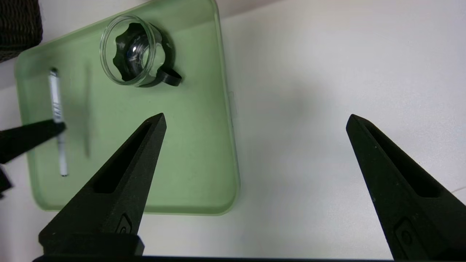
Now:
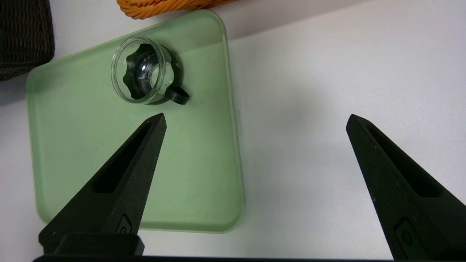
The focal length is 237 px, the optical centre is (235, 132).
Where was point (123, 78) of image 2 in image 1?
[114, 59]
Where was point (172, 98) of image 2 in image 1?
[164, 79]
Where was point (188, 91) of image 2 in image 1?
[180, 73]
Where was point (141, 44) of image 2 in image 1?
[130, 23]
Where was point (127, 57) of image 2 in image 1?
[117, 38]
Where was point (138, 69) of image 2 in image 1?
[129, 50]
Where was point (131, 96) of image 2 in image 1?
[121, 78]
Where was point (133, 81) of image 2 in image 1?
[124, 62]
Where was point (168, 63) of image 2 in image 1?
[158, 44]
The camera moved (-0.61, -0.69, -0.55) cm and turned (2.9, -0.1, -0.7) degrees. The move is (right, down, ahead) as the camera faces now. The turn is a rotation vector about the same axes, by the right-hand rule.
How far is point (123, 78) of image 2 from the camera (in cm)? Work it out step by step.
Match in image 1: (114, 59)
Lens distortion: small
Without the rotation = (114, 59) rotated by (-2.9, 0.1, 0.7) degrees = (117, 71)
Parallax in y = 71 − 78 = -7 px, too small to triangulate
Estimated depth ≈ 29.4 cm
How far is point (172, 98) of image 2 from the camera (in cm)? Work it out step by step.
Match in image 1: (164, 79)
Lens distortion: small
Without the rotation = (164, 79) rotated by (-2.9, 0.1, 0.7) degrees = (166, 91)
Parallax in y = 91 − 98 = -7 px, too small to triangulate
Estimated depth ≈ 27.1 cm
